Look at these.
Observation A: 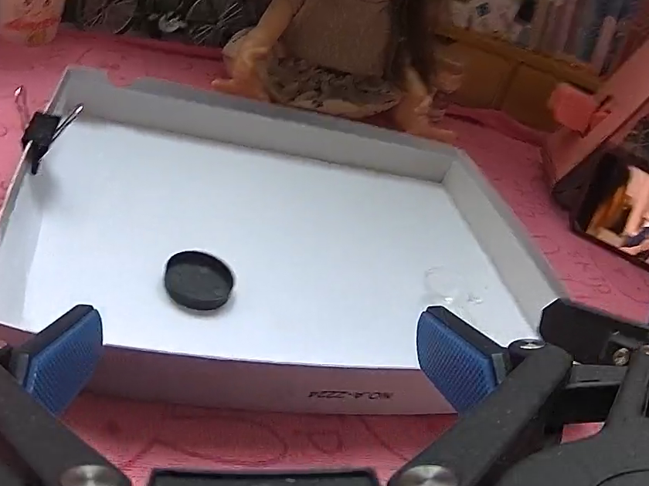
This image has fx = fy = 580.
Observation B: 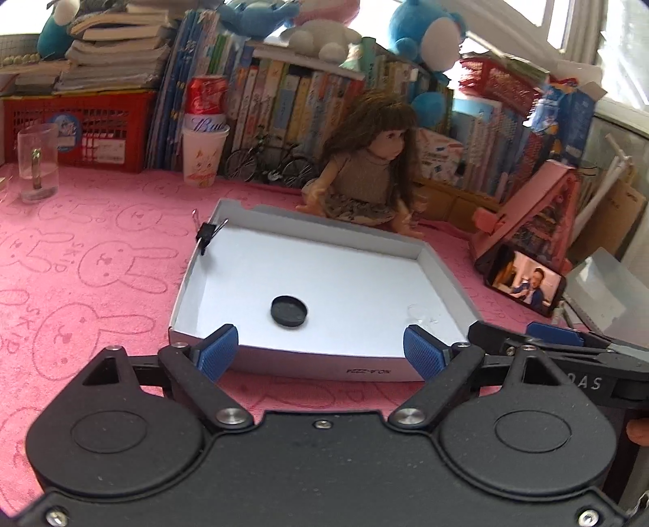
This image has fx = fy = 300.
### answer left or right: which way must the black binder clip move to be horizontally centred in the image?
right

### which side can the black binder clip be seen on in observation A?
left

